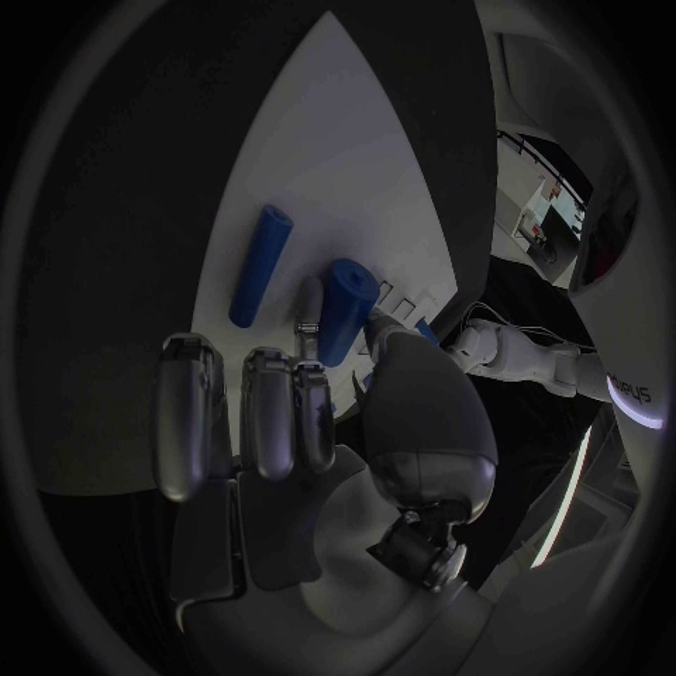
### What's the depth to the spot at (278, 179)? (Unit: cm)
6.9 centimetres

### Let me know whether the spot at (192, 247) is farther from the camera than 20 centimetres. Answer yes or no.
no

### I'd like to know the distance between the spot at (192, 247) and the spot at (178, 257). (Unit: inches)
0.3 inches

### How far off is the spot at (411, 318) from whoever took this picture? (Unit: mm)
252 millimetres

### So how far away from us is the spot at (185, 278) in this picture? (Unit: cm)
7.6 centimetres

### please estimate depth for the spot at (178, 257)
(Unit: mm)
68 millimetres

